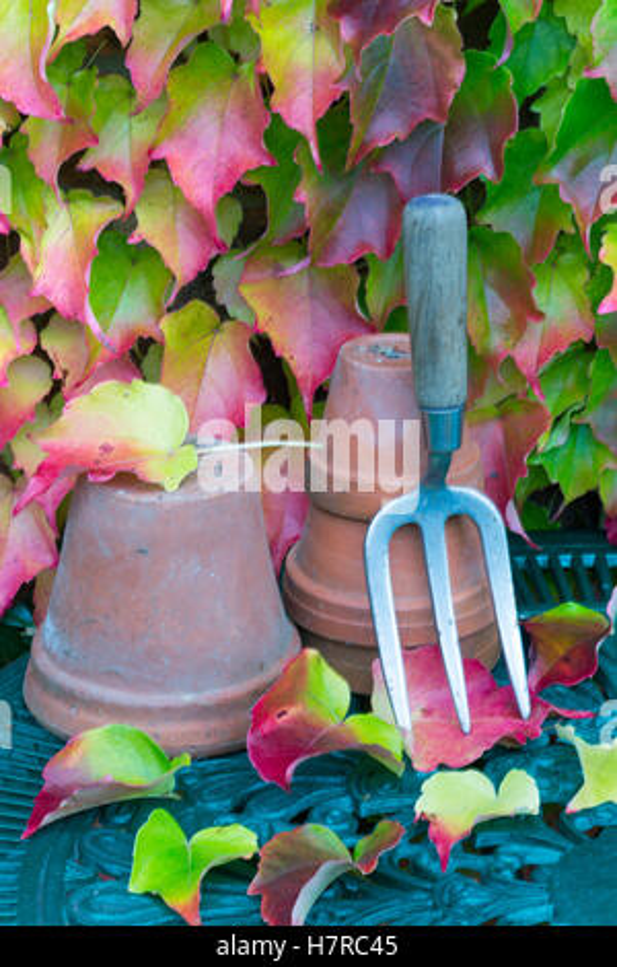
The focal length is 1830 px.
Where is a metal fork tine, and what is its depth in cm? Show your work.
Pixel: (387, 614)
Edges: (377, 517), (402, 729)
Apparent size = √((402 - 377)² + (729 - 517)²) = 213 px
True size ≈ 11.4 cm
Distance = focal length · true size / apparent size = 1830 · 11.4 / 213 = 97.9 cm
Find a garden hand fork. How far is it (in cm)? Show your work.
Pixel: (443, 439)
Edges: (434, 196), (463, 731)
Apparent size = √((463 - 434)² + (731 - 196)²) = 536 px
True size ≈ 27.8 cm
Distance = focal length · true size / apparent size = 1830 · 27.8 / 536 = 94.9 cm
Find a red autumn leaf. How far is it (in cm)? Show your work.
Pixel: (212, 128)
Edges: (210, 233), (219, 48)
Apparent size = √((219 - 210)² + (233 - 48)²) = 185 px
True size ≈ 10.8 cm
Distance = focal length · true size / apparent size = 1830 · 10.8 / 185 = 106.8 cm
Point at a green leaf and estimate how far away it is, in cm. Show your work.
Pixel: (103, 772)
Edges: (35, 799), (186, 754)
Apparent size = √((186 - 35)² + (799 - 754)²) = 158 px
True size ≈ 7.9 cm
Distance = focal length · true size / apparent size = 1830 · 7.9 / 158 = 91.5 cm
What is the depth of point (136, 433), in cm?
98.2
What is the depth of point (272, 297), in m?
1.122
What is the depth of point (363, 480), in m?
1.007
